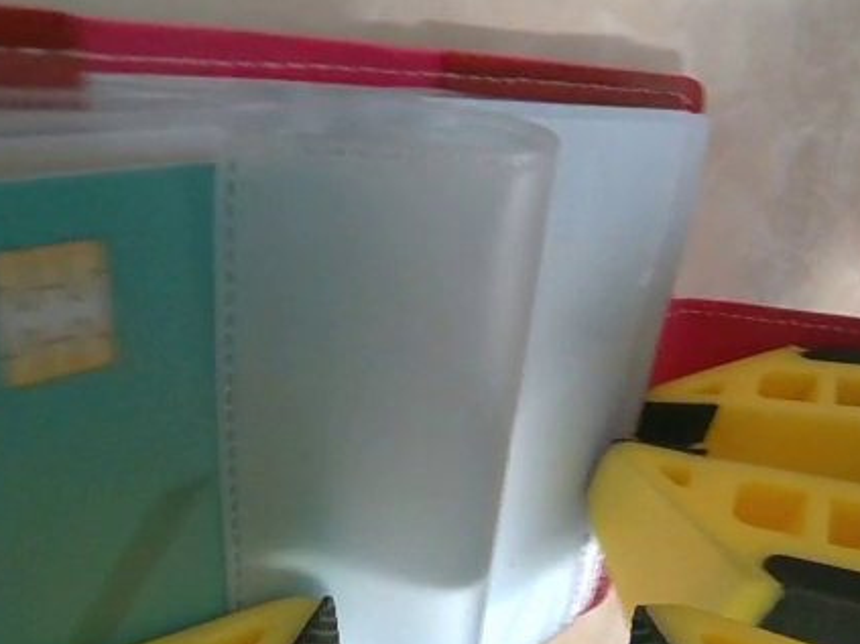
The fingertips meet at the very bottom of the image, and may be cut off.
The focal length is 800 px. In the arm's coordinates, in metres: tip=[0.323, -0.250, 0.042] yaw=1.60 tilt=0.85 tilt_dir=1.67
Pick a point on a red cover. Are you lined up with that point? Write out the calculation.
Red cover: pixel (249, 57)
Going straight down, the gripper lands at: (402, 585)
Offset right in the image: about -0.008 m
Offset up in the image: about 0.063 m
Image right, in the arm's axes = (cos(yaw), sin(yaw)) = (cos(1.60), sin(1.60)) = (-0.029, 1.000)
Image up, in the arm's axes = (-sin(yaw), cos(yaw)) = (-1.000, -0.029)
Move = offset right * image right + offset up * image up = -0.008 * (-0.029, 1.000) + 0.063 * (-1.000, -0.029) = (-0.063, -0.010) m
Target = tip + move = (0.323, -0.250) + (-0.063, -0.010) = (0.260, -0.260) m
Length of the move = sqrt((-0.063)^2 + (-0.010)^2) = 0.064 m
Lined up (within 0.02 m)? 0.064 >= 0.02, so no
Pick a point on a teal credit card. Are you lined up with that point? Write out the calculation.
Teal credit card: pixel (25, 484)
Going straight down, the gripper lands at: (402, 585)
Offset right in the image: about -0.039 m
Offset up in the image: about 0.033 m
Image right, in the arm's axes = (cos(yaw), sin(yaw)) = (cos(1.60), sin(1.60)) = (-0.029, 1.000)
Image up, in the arm's axes = (-sin(yaw), cos(yaw)) = (-1.000, -0.029)
Move = offset right * image right + offset up * image up = -0.039 * (-0.029, 1.000) + 0.033 * (-1.000, -0.029) = (-0.032, -0.040) m
Target = tip + move = (0.323, -0.250) + (-0.032, -0.040) = (0.291, -0.290) m
Length of the move = sqrt((-0.032)^2 + (-0.040)^2) = 0.051 m
Lined up (within 0.02 m)? 0.051 >= 0.02, so no
